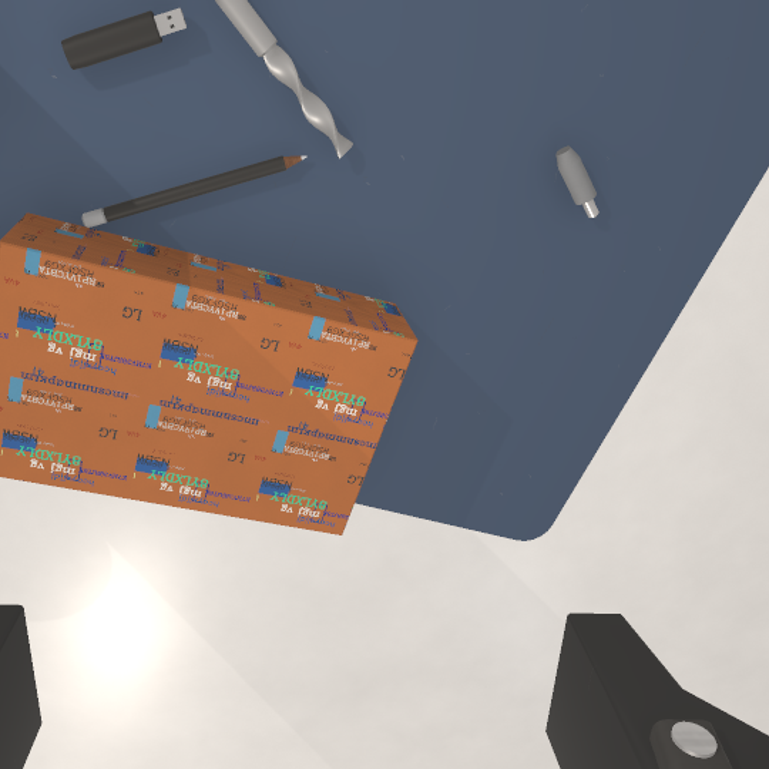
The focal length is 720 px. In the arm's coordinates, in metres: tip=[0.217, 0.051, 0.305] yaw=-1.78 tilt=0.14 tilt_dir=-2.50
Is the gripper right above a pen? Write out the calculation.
Pen: pixel (190, 190)
Spot straight below the gripper: (240, 218)
Gap right in the picture ~ -0.024 m
Gap up in the picture ~ 0.015 m
Picture right, in the arm's axes = (cos(yaw), sin(yaw)) = (cos(-1.78), sin(-1.78)) = (-0.208, -0.978)
Picture up, in the arm's axes = (-sin(yaw), cos(yaw)) = (0.978, -0.208)
Move = gap right * picture right + gap up * picture up = -0.024 * (-0.208, -0.978) + 0.015 * (0.978, -0.208) = (0.020, 0.020) m
New position = tip + move = (0.217, 0.051) + (0.020, 0.020) = (0.237, 0.071) m
Length of the move = sqrt(0.020**2 + 0.020**2) = 0.028 m
Lined up (within 0.02 m)? 0.028 >= 0.02, so no
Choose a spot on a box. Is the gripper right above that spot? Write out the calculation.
Box: pixel (182, 378)
Spot straight below the gripper: (240, 218)
Gap right in the picture ~ -0.030 m
Gap up in the picture ~ -0.062 m
Picture right, in the arm's axes = (cos(yaw), sin(yaw)) = (cos(-1.78), sin(-1.78)) = (-0.208, -0.978)
Picture up, in the arm's axes = (-sin(yaw), cos(yaw)) = (0.978, -0.208)
Move = gap right * picture right + gap up * picture up = -0.030 * (-0.208, -0.978) + (-0.062) * (0.978, -0.208) = (-0.054, 0.042) m
New position = tip + move = (0.217, 0.051) + (-0.054, 0.042) = (0.163, 0.093) m
Length of the move = sqrt((-0.054)**2 + 0.042**2) = 0.068 m
Lined up (within 0.02 m)? 0.068 >= 0.02, so no
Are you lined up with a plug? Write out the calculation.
Plug: pixel (120, 37)
Spot straight below the gripper: (240, 218)
Gap right in the picture ~ -0.050 m
Gap up in the picture ~ 0.080 m
Picture right, in the arm's axes = (cos(yaw), sin(yaw)) = (cos(-1.78), sin(-1.78)) = (-0.208, -0.978)
Picture up, in the arm's axes = (-sin(yaw), cos(yaw)) = (0.978, -0.208)
Move = gap right * picture right + gap up * picture up = -0.050 * (-0.208, -0.978) + 0.080 * (0.978, -0.208) = (0.089, 0.032) m
New position = tip + move = (0.217, 0.051) + (0.089, 0.032) = (0.306, 0.083) m
Length of the move = sqrt(0.089**2 + 0.032**2) = 0.095 m
Lined up (within 0.02 m)? 0.095 >= 0.02, so no
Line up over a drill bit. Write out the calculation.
Drill bit: pixel (282, 69)
Spot straight below the gripper: (240, 218)
Gap right in the picture ~ 0.020 m
Gap up in the picture ~ 0.069 m
Picture right, in the arm's axes = (cos(yaw), sin(yaw)) = (cos(-1.78), sin(-1.78)) = (-0.208, -0.978)
Picture up, in the arm's axes = (-sin(yaw), cos(yaw)) = (0.978, -0.208)
Move = gap right * picture right + gap up * picture up = 0.020 * (-0.208, -0.978) + 0.069 * (0.978, -0.208) = (0.063, -0.034) m
New position = tip + move = (0.217, 0.051) + (0.063, -0.034) = (0.280, 0.017) m
Length of the move = sqrt(0.063**2 + (-0.034)**2) = 0.072 m
Already lined up (within 0.02 m)? 0.072 >= 0.02, so no
